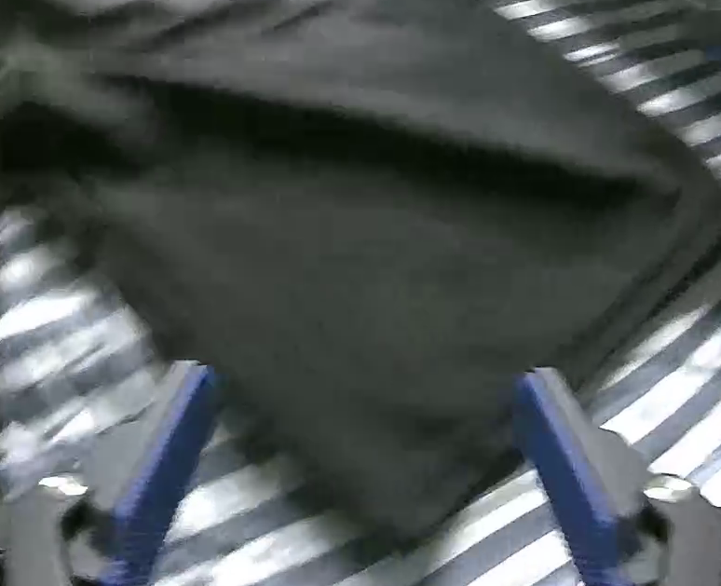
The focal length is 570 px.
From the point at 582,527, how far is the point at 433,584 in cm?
10.2

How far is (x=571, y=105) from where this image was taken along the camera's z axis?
235 millimetres

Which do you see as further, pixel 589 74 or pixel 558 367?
pixel 589 74

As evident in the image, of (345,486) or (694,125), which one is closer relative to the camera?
(345,486)

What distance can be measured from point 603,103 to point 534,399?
188 millimetres

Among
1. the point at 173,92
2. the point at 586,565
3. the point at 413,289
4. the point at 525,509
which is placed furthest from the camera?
the point at 173,92

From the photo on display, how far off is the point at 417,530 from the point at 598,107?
0.19 metres

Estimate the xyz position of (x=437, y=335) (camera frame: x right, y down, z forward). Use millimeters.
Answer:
(26, 15, 192)

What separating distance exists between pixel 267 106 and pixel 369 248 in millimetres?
76

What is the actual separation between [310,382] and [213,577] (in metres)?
0.07

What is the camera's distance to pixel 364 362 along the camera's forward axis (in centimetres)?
18.7

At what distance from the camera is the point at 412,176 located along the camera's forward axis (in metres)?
0.21

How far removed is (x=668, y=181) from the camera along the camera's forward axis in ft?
0.73

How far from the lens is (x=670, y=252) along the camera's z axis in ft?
0.69

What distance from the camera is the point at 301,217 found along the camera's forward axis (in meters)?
0.21

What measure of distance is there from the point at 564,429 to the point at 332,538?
10.0 cm

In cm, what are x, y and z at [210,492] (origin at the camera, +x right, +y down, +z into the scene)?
(-4.6, 6.3, 16.8)

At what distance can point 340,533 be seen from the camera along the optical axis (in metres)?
0.17

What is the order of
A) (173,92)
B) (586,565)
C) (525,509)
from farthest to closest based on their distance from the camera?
(173,92)
(525,509)
(586,565)

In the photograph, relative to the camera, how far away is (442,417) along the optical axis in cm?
18.1

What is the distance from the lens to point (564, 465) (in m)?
0.09

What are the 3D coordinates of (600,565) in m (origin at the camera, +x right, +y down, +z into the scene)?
(0.032, 0.039, 0.068)
